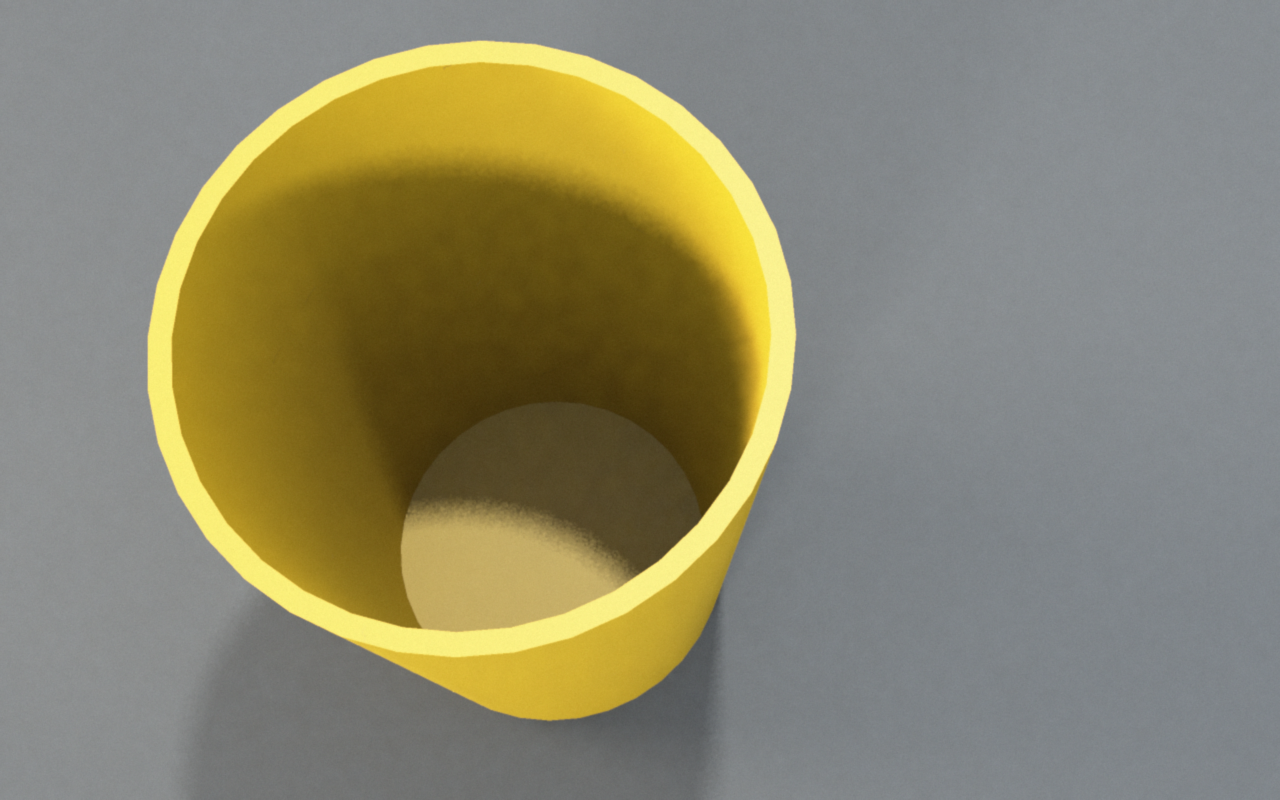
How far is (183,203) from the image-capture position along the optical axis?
1.381 ft

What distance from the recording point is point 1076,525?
15.46 inches

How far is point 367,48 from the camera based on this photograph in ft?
1.404

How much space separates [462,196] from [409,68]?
0.111 ft

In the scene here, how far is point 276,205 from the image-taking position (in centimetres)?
31.3

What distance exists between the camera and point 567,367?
388 millimetres

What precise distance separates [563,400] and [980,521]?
73 millimetres

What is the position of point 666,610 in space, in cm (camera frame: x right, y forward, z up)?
(0.3, 30.5, -2.7)

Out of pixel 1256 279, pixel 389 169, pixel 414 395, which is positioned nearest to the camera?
pixel 389 169

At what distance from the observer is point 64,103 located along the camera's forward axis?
0.428 m

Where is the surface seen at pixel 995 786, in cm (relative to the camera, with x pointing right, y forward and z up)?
(5.7, 38.0, -6.2)

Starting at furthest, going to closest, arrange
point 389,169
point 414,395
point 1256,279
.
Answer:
point 1256,279, point 414,395, point 389,169

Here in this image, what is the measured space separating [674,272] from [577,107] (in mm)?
35

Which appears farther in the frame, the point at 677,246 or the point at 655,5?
the point at 655,5

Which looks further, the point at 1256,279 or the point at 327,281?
the point at 1256,279

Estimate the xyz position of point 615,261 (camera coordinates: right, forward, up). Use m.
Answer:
(-0.004, 0.347, 0.020)

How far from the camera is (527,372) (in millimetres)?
390

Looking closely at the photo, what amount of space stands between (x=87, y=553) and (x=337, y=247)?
99 millimetres

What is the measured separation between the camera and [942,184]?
0.413 meters

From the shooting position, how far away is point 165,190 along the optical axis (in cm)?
42.2

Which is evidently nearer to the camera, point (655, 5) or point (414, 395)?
point (414, 395)

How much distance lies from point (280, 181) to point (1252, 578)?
0.578 feet
